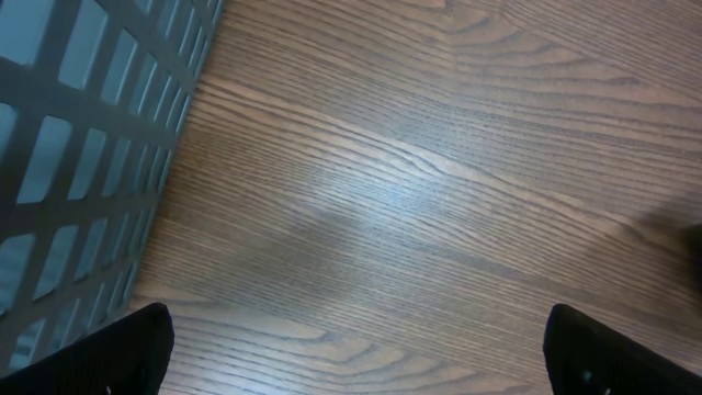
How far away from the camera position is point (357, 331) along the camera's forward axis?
0.942 feet

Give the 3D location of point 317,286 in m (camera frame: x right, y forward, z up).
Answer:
(-0.028, 0.283, -0.070)

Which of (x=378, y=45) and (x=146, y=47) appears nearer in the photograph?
(x=146, y=47)

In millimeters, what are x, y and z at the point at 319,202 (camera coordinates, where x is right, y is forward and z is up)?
(-26, 282, -3)

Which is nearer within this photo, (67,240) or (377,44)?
(67,240)

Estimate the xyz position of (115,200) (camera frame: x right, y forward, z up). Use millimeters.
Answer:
(-116, 173, -1)

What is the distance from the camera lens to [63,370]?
61 mm

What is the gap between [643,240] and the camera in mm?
312

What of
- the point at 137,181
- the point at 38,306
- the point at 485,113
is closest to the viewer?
the point at 38,306

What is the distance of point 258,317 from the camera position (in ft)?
0.915

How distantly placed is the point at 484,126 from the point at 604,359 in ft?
0.823

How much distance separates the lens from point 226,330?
0.907ft

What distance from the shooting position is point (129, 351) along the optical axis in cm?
7.3

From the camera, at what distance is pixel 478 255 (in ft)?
0.972

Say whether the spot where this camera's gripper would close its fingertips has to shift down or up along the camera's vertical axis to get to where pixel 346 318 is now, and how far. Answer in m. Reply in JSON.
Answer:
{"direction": "down", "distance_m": 0.063}

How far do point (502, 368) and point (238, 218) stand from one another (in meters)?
0.253

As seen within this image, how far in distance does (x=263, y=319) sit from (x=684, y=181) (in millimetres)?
385

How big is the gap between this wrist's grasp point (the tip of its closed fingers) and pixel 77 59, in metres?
0.116

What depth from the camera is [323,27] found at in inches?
10.98

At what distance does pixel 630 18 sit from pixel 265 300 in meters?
0.391

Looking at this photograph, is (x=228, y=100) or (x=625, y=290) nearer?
(x=228, y=100)

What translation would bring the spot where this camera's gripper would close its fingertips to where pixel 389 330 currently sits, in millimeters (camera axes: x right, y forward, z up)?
(31, 195, -74)

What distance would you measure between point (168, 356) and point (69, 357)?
0.087 feet

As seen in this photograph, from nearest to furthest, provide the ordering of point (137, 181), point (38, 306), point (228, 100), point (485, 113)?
point (38, 306), point (137, 181), point (228, 100), point (485, 113)

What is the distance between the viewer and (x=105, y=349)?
0.069m

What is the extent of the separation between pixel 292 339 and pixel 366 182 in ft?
0.452

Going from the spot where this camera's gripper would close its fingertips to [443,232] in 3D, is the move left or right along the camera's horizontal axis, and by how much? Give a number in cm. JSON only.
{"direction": "right", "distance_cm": 7.5}
